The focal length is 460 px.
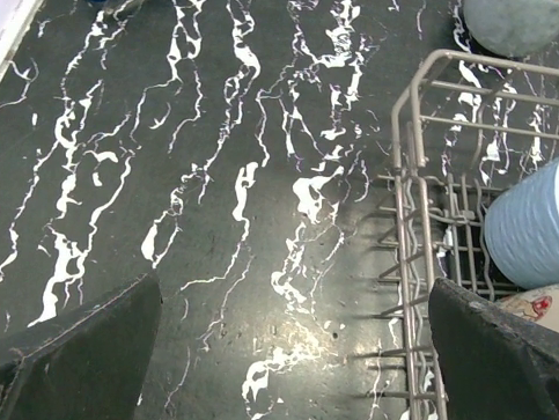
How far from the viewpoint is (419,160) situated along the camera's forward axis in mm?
288

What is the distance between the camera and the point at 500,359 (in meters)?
0.09

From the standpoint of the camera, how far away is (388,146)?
0.40 m

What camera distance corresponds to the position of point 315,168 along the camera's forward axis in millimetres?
383

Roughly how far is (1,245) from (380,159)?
0.30 metres

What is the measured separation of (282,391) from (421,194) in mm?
167

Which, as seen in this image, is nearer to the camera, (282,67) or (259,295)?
(259,295)

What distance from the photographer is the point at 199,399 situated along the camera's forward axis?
0.30 m

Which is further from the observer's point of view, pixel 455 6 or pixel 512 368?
pixel 455 6

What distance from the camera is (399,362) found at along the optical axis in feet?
1.10

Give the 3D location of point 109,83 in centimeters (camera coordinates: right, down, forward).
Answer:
(-13.9, -10.3, 37.9)

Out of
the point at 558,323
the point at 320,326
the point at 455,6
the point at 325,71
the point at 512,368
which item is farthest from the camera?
the point at 455,6

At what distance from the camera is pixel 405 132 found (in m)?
0.41

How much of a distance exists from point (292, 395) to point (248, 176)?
0.560 ft

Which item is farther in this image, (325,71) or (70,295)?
(325,71)

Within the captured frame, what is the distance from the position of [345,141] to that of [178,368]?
228mm

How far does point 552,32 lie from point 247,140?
0.30m

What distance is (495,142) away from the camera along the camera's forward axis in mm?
425

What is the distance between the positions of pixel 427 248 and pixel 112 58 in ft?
0.98

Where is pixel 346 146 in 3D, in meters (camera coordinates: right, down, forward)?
(0.059, -0.055, 0.396)

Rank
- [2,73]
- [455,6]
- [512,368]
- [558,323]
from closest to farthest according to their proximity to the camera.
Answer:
[512,368] → [558,323] → [2,73] → [455,6]

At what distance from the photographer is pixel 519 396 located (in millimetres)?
83

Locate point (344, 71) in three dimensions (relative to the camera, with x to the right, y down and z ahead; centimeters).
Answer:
(6.0, -12.9, 42.4)
